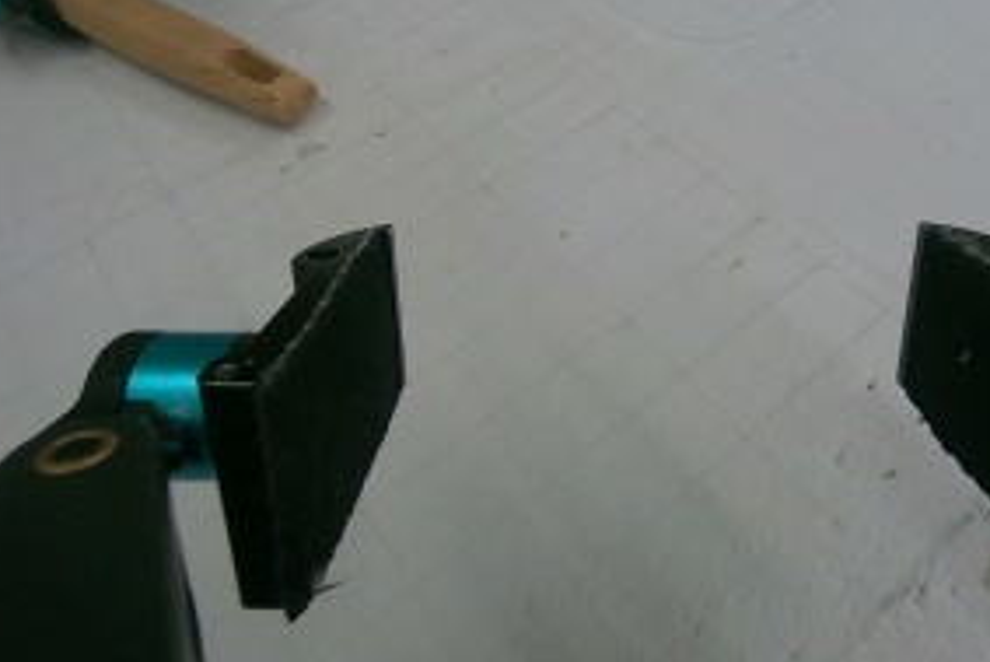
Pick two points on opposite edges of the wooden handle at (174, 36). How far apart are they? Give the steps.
Real span ≈ 2.0 cm
Edges: (157, 72), (185, 16)
Span in the image = √((185 - 157)² + (72 - 16)²) = 63 px
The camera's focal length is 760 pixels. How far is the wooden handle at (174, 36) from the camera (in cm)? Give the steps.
Distance = focal length · real span / span in the image = 760 · 2.0 / 63 = 24.1 cm
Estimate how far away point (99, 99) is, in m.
0.25
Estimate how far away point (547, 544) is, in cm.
15.1
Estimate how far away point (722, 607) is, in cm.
14.1
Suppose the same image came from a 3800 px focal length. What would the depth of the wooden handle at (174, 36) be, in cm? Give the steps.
Distance = focal length · real span / span in the image = 3800 · 2.0 / 63 = 120.6 cm
